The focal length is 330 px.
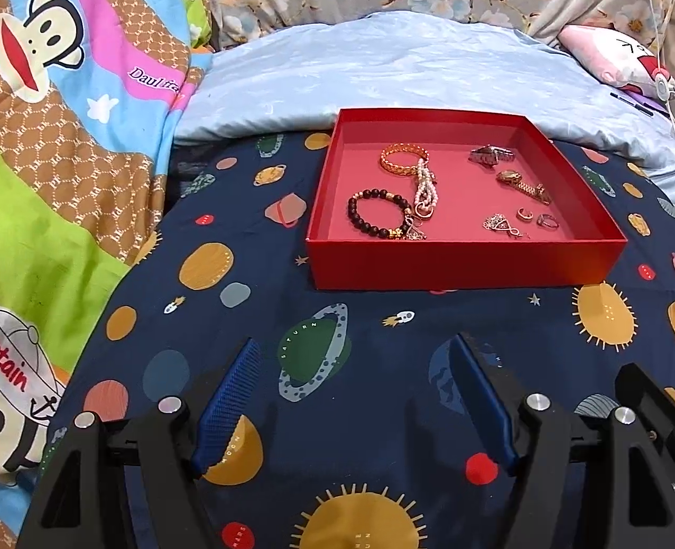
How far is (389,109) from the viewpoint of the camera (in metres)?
0.35

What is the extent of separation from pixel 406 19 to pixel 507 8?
0.39 meters

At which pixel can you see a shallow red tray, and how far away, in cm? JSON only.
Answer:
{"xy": [462, 261], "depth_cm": 20.2}

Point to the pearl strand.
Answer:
(425, 189)

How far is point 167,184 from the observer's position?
462 millimetres

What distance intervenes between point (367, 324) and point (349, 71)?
494 millimetres

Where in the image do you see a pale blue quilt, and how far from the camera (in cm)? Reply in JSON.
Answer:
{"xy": [404, 72], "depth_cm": 49.5}

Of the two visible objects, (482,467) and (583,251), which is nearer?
(482,467)

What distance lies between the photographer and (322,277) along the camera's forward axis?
227mm

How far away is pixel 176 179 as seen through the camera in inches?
18.70

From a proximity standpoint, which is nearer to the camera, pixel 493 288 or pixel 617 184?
pixel 493 288

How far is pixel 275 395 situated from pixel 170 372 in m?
0.08

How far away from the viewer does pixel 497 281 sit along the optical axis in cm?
21.5

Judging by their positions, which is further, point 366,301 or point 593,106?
point 593,106

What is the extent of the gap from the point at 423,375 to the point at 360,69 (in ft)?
1.82

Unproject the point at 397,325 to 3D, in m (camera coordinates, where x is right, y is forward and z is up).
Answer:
(0.040, 0.215, -0.034)

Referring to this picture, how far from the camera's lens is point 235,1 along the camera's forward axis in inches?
31.52

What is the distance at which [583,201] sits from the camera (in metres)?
0.23

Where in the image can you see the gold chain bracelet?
(401, 159)

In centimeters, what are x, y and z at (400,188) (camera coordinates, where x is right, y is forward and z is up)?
(6.3, 31.6, 8.7)

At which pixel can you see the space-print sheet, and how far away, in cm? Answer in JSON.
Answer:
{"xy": [352, 341], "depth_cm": 21.1}

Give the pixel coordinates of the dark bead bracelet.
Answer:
[373,217]

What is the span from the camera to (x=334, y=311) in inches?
8.93
